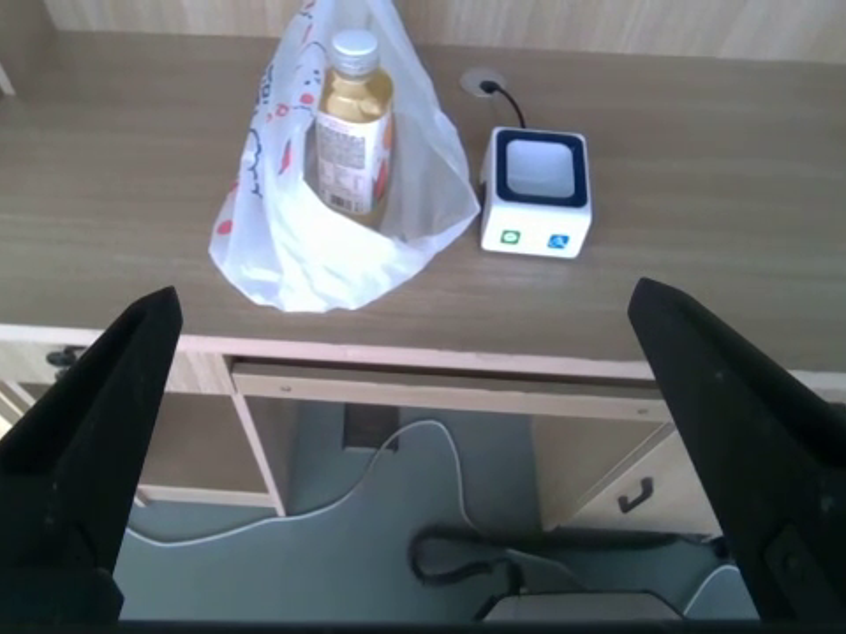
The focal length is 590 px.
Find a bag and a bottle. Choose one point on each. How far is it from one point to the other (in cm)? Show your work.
Bag: at (307, 263), depth ≈ 47.5 cm
Bottle: at (355, 108), depth ≈ 48.6 cm
Offset in the image plane ≈ 13.6 cm
Depth offset = 48.6 − 47.5 = 1.1 cm
Total distance = √(offset in the image plane² + depth offset²) = √(13.6² + 1.1²) = 13.6 cm
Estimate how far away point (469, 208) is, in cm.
52.1
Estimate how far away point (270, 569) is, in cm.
107.8
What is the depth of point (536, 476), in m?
1.172
